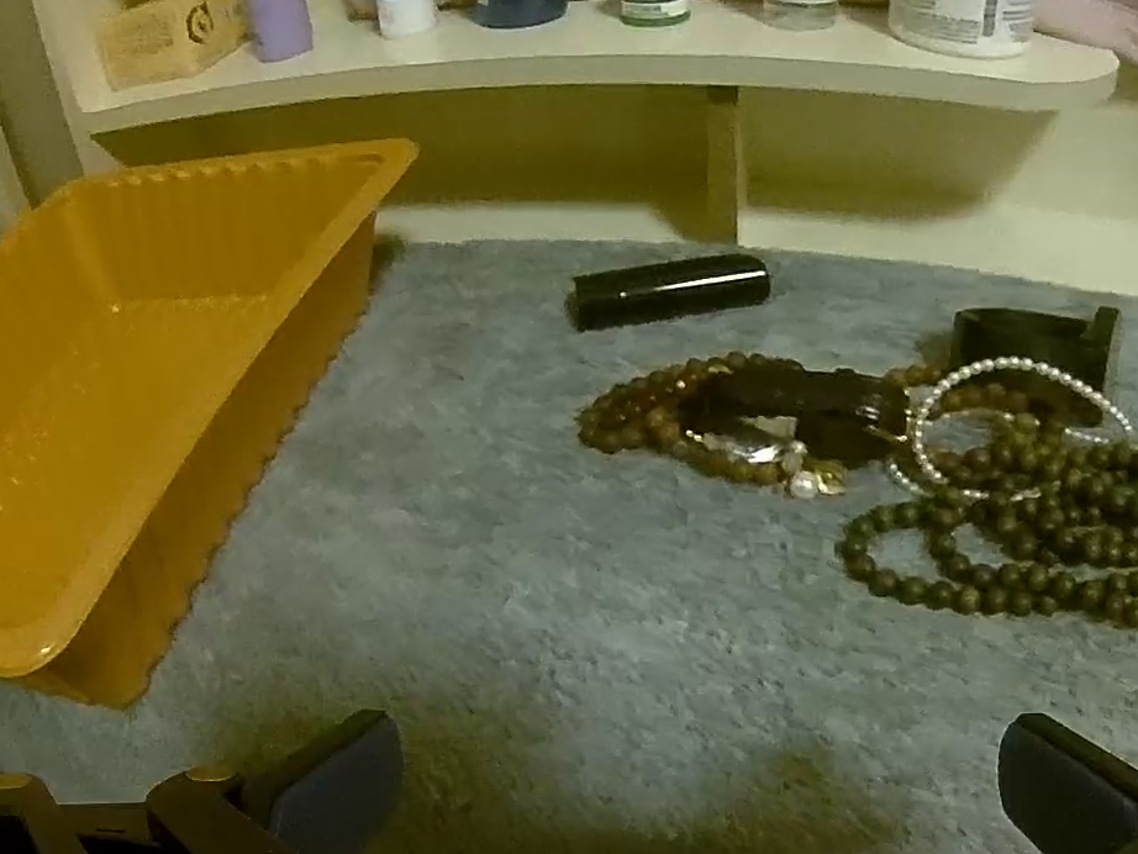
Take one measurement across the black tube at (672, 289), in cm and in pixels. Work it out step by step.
Actual span: about 8.1 cm
Endpoints: (566, 307), (770, 273)
Apparent span = sqrt((770 - 566)^2 + (307 - 273)^2) = 207 px
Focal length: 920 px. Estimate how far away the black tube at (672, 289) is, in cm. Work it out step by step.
Depth = focal length * actual span / apparent span = 920 * 8.1 / 207 = 36.0 cm
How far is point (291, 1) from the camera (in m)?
0.354
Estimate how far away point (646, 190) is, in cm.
44.8
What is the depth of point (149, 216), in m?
0.365
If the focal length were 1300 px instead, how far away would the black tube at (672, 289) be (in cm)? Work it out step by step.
Depth = focal length * actual span / apparent span = 1300 * 8.1 / 207 = 50.9 cm
